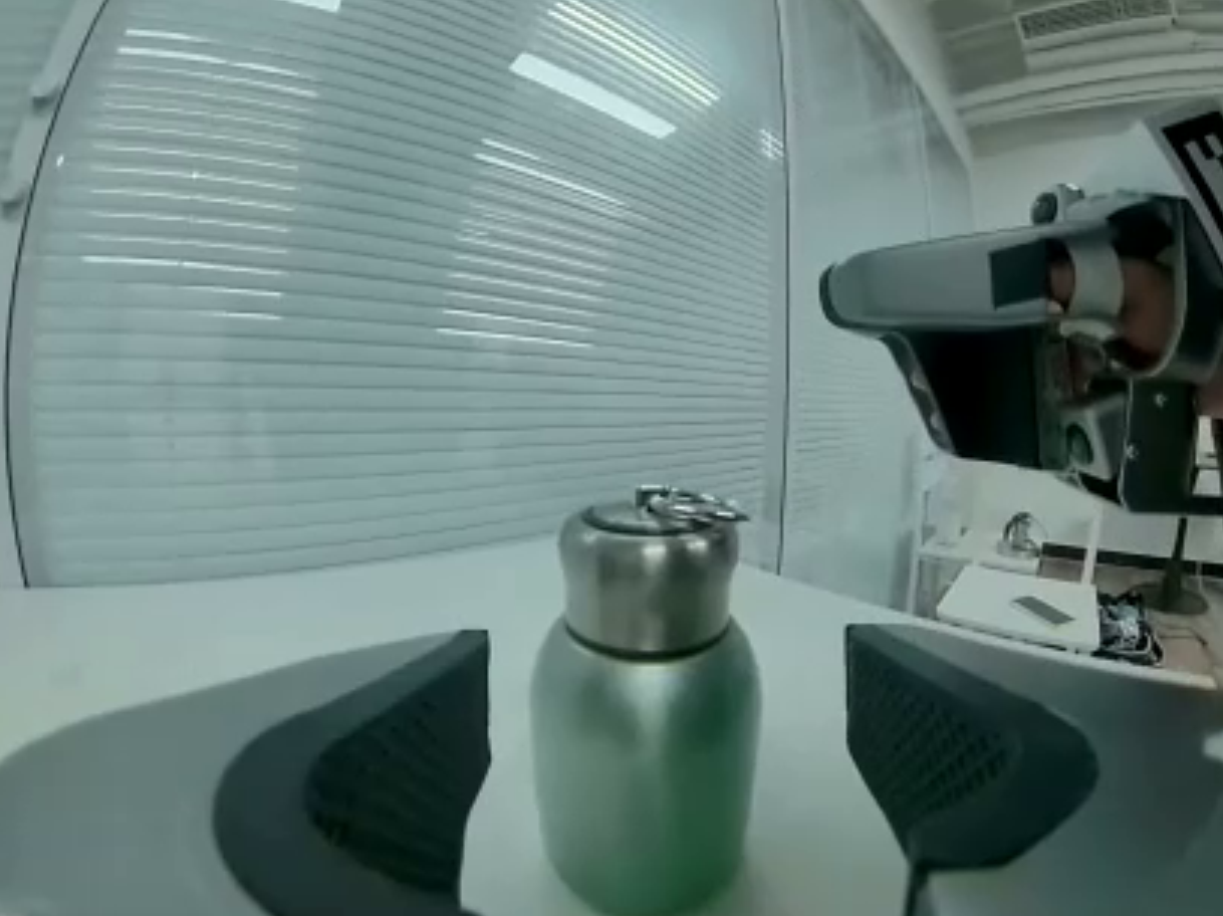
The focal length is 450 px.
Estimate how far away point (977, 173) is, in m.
2.488
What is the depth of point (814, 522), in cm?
106.2
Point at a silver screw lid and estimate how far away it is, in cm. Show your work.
Pixel: (649, 577)
Edges: (561, 558), (731, 586)
Span in the image = √((731 − 561)² + (586 − 558)²) = 172 px
Real span ≈ 4.9 cm
Depth = focal length × real span ÷ span in the image = 450 × 4.9 ÷ 172 = 12.8 cm
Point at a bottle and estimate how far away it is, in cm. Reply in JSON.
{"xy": [643, 754], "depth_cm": 11.2}
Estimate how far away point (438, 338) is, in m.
0.469
